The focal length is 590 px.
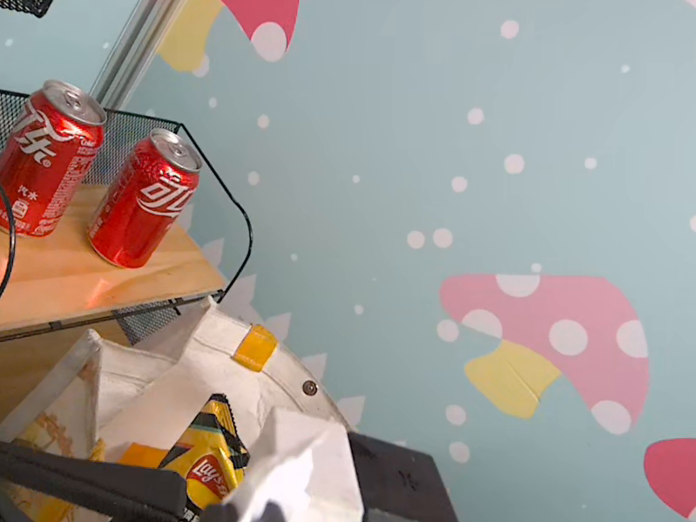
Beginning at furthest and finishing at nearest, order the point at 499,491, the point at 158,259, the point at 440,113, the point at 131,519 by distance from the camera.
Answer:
the point at 499,491 → the point at 440,113 → the point at 158,259 → the point at 131,519

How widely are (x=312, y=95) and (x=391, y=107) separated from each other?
0.092m

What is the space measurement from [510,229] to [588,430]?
0.622ft

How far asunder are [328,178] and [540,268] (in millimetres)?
230

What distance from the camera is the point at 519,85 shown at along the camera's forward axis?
0.590 m

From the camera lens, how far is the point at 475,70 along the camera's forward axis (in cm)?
60.0

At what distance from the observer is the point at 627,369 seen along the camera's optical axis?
1.975 ft

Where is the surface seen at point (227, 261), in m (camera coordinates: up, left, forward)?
(0.001, 0.154, 0.725)

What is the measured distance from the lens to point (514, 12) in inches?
22.85

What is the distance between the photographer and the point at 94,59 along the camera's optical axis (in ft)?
2.236

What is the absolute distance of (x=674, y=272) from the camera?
0.577 meters

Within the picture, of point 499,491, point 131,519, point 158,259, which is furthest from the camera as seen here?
point 499,491

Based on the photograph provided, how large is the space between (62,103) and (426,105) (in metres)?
0.365

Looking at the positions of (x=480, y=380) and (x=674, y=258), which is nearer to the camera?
(x=674, y=258)

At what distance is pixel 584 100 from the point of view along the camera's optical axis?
1.887 ft

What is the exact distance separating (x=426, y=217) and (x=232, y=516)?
561mm

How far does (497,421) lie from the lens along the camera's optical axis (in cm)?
64.7

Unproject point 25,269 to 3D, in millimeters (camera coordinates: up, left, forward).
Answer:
(-7, 256, 429)

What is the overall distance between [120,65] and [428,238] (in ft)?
1.428

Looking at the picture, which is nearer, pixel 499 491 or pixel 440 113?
pixel 440 113

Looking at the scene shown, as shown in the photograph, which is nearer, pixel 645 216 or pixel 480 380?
pixel 645 216

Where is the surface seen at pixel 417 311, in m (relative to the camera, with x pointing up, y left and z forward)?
(-0.047, -0.068, 0.656)

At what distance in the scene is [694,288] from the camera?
0.575 meters
